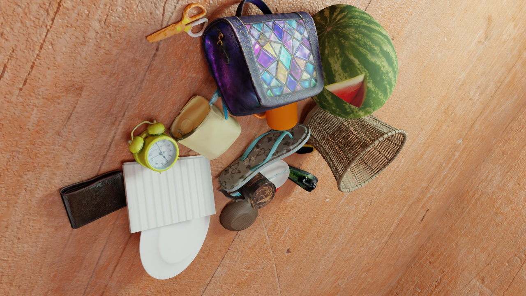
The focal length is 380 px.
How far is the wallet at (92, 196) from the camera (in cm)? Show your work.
Edges: (64, 207), (124, 187)
Actual span across the line of sight ≈ 12.9 cm
Span in pixels = √((124 − 64)² + (207 − 187)²) = 63 px
Depth = focal length × actual span / span in pixels = 380 × 12.9 / 63 = 77.8 cm
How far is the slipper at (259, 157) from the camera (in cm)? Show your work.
Edges: (218, 183), (306, 126)
Actual span across the line of sight ≈ 26.6 cm
Span in pixels = √((306 − 218)² + (183 − 126)²) = 105 px
Depth = focal length × actual span / span in pixels = 380 × 26.6 / 105 = 96.3 cm
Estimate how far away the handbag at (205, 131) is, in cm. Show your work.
Edges: (180, 111), (231, 145)
Actual span across the line of sight ≈ 13.3 cm
Span in pixels = √((231 − 180)² + (145 − 111)²) = 61 px
Depth = focal length × actual span / span in pixels = 380 × 13.3 / 61 = 82.9 cm
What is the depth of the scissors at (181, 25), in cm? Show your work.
Edges: (149, 42), (199, 3)
Actual span across the line of sight ≈ 11.6 cm
Span in pixels = √((199 − 149)² + (42 − 3)²) = 63 px
Depth = focal length × actual span / span in pixels = 380 × 11.6 / 63 = 70.0 cm
